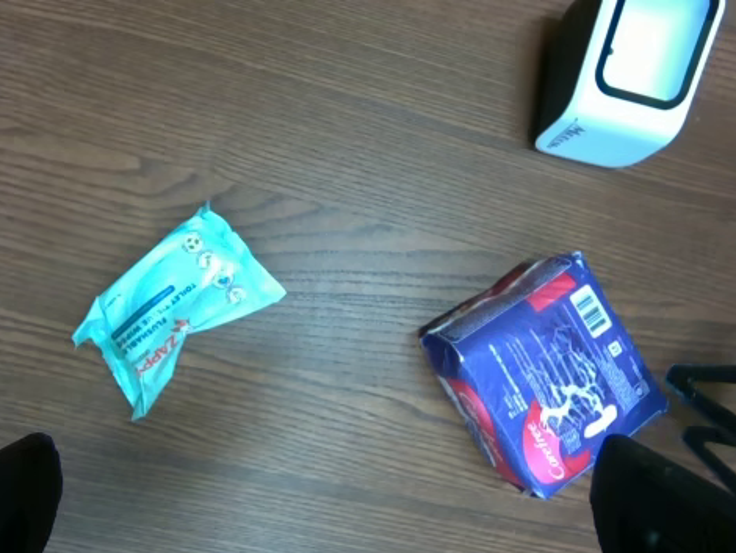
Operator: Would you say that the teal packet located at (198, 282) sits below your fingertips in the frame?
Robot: no
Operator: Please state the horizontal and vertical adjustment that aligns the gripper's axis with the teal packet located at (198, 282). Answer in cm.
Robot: left 7.6 cm; down 7.2 cm
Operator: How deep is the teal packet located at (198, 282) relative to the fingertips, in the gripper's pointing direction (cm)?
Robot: around 22.4 cm
